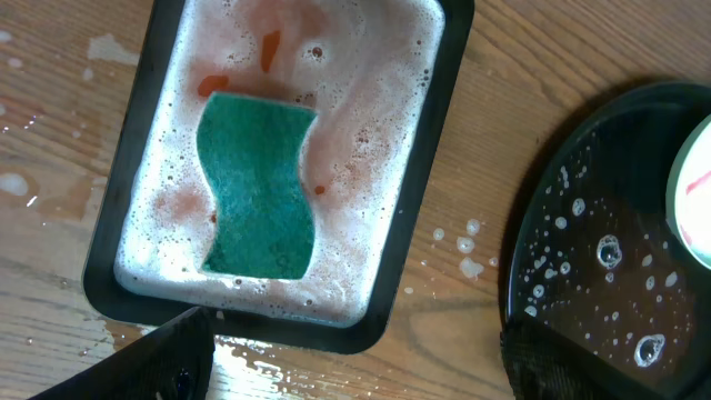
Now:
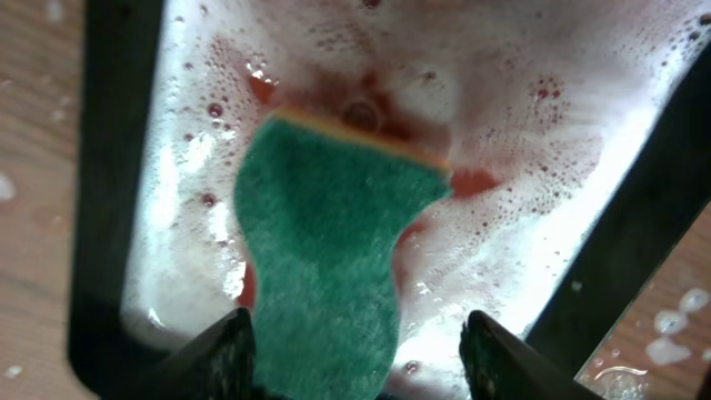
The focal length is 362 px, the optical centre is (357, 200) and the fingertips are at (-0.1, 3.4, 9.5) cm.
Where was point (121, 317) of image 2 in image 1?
[114, 270]
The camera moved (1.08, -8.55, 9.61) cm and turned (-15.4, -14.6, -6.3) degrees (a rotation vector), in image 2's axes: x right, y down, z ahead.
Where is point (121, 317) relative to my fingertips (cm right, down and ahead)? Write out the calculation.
In image 1: (114, 270)
Lens distortion: small
Corrected for the turn = (114, 270) rotated by (15.4, 14.6, 6.3) degrees = (231, 150)
Parallax in y = 150 - 317 = -167 px
Pixels from centre = 150 - 200 = -50 px
Depth = (focal length * move down - pixels from centre * move ahead) / parallax = (362 * (-8.55) - (-50) * 9.61) / (-167) = (-3095.1 - (-480.5)) / (-167) = -2614.6 / (-167) = 15.7 cm
Right of the camera ≈ -10.4 cm
Down from the camera ≈ 5.1 cm
From the fingertips = (right, down, depth) - fingertips = (-10.4, 5.1, 15.7) - (-0.1, 3.4, 9.5) = (-10.3, 1.7, 6.2) cm
Between the fingers? no
